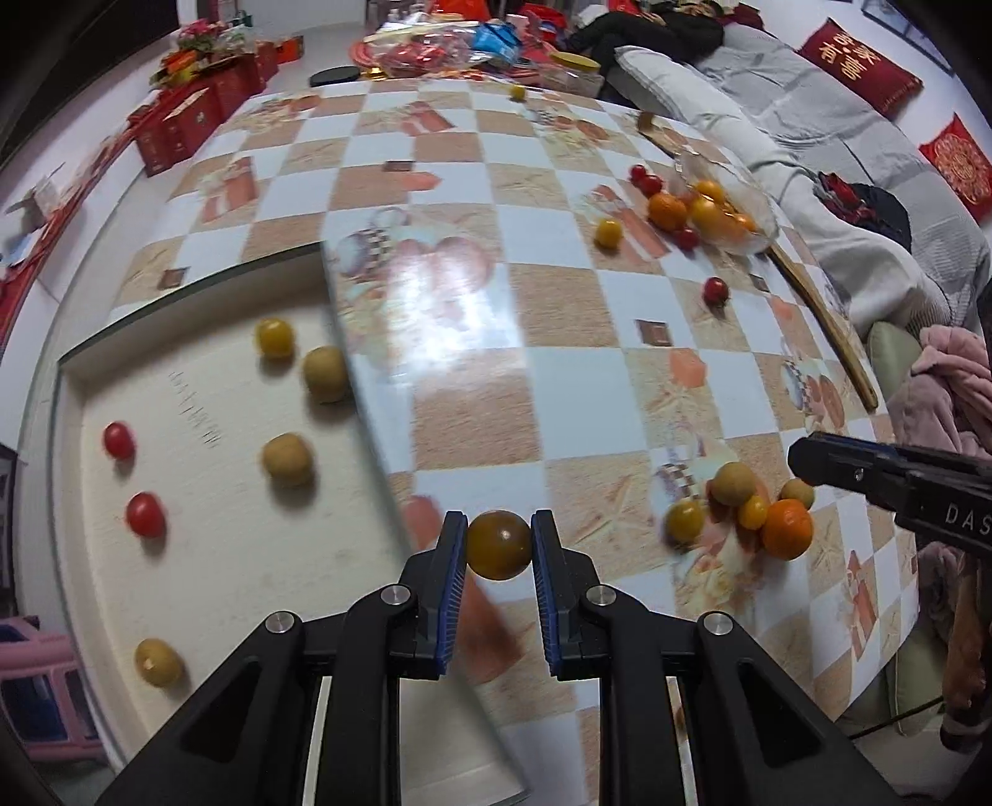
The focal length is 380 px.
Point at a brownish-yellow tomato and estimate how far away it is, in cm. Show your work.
Pixel: (500, 544)
Edge pixels: (498, 509), (498, 581)
Apparent size = 581 − 509 = 72 px
True size ≈ 2.3 cm
Depth = focal length × true size ÷ apparent size = 380 × 2.3 ÷ 72 = 12.1 cm
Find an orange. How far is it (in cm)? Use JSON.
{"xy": [788, 529], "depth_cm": 17.3}
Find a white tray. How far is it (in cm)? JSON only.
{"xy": [248, 546], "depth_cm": 14.6}
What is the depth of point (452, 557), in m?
0.096
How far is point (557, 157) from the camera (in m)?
0.303
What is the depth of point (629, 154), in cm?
33.8
